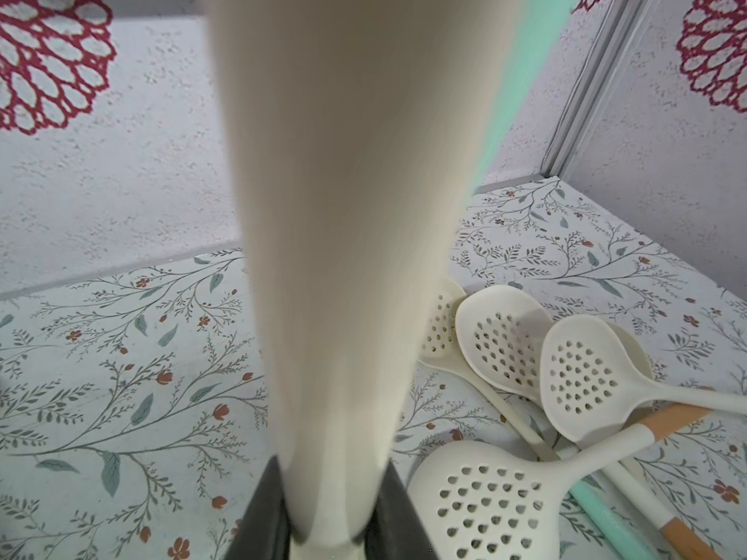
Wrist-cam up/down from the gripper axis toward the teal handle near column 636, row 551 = Down.
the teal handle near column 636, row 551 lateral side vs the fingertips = Right.
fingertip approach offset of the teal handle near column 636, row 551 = 90 mm.
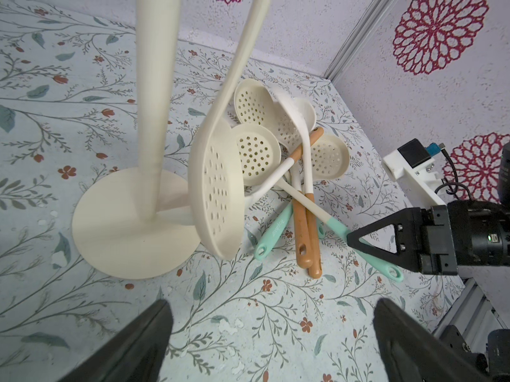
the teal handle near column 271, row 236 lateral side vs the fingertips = Left.
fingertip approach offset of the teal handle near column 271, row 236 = 187 mm.
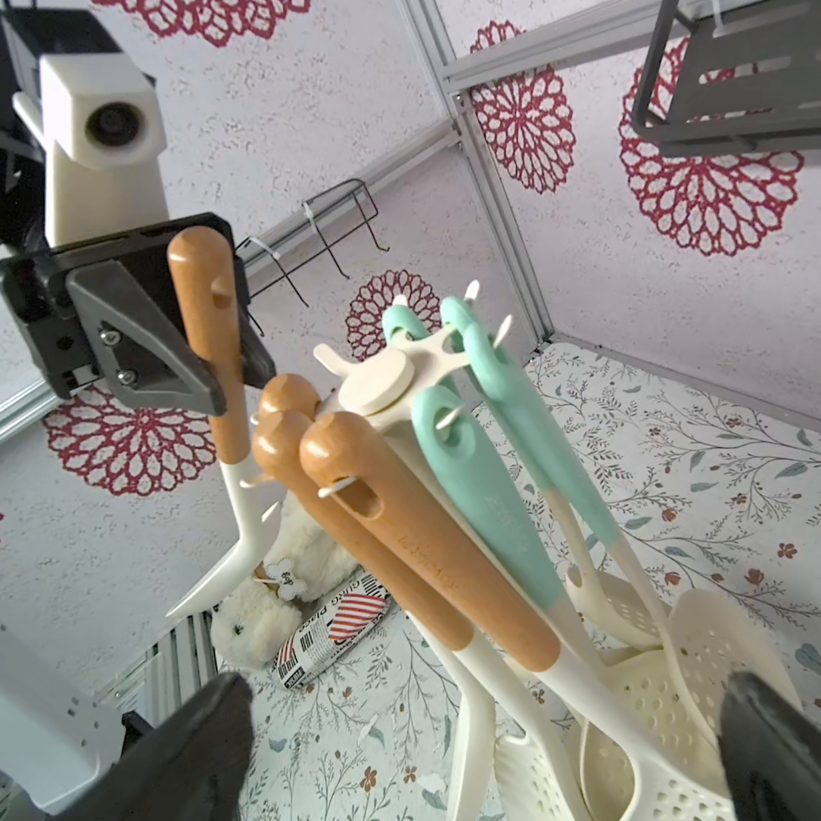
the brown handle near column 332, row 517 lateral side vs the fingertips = Left.
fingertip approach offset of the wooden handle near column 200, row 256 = 123 mm.
